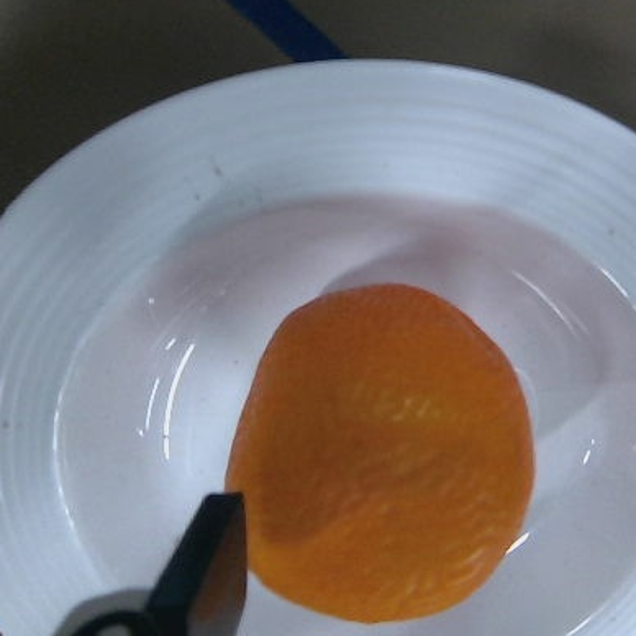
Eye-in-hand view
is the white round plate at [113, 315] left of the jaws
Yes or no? yes
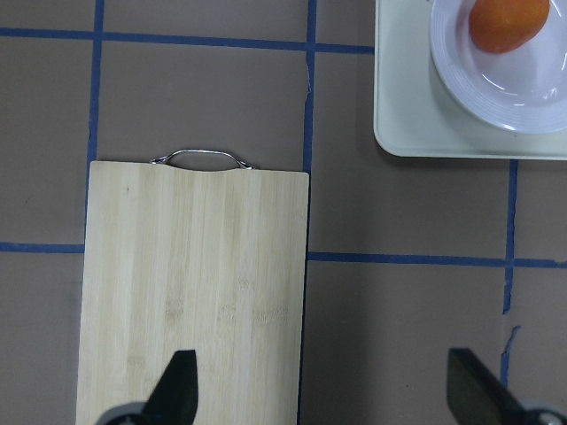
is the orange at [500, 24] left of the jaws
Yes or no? no
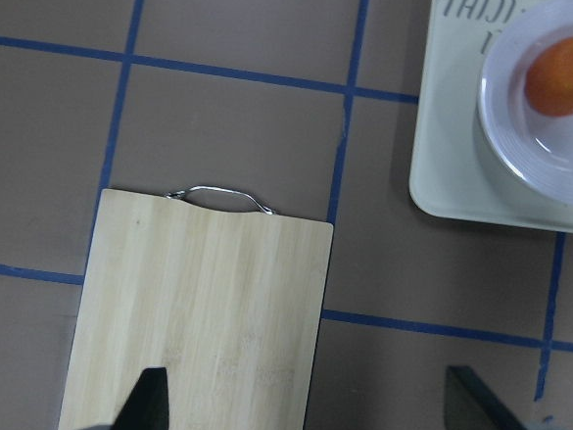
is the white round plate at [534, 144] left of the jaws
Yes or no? no
